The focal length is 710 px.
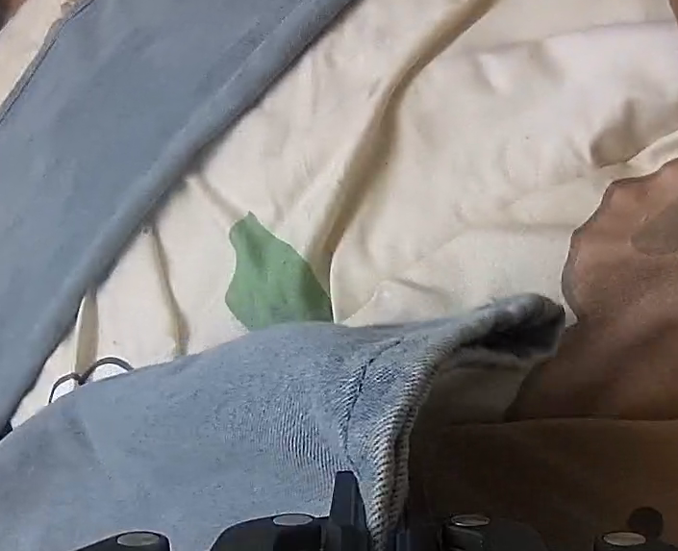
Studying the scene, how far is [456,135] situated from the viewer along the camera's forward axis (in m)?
0.274

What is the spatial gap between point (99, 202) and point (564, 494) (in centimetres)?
33.5

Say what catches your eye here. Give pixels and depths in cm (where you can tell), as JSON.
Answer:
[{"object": "light blue denim trouser leg", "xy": [293, 398]}, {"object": "cream printed bedsheet", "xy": [486, 71], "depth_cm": 26.7}, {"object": "cream bed cover", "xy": [486, 129], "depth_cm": 26.5}]

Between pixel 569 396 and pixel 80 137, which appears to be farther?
pixel 80 137

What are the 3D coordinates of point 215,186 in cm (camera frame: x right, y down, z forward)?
(-6.4, -4.6, 36.9)

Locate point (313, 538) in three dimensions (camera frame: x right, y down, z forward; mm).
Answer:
(-4, 37, 98)

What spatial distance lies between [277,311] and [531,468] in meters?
0.140

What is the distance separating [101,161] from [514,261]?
30.3cm

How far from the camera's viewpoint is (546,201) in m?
0.239

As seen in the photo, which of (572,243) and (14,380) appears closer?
(572,243)

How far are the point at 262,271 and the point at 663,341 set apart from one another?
0.183 metres

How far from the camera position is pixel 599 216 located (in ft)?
0.717

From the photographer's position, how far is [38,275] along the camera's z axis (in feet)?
1.569

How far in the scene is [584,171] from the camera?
23.1cm

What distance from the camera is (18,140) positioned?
1.793 feet

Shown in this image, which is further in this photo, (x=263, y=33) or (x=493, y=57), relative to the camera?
(x=263, y=33)

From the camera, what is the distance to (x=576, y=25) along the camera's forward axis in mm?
246

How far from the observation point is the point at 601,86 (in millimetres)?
228
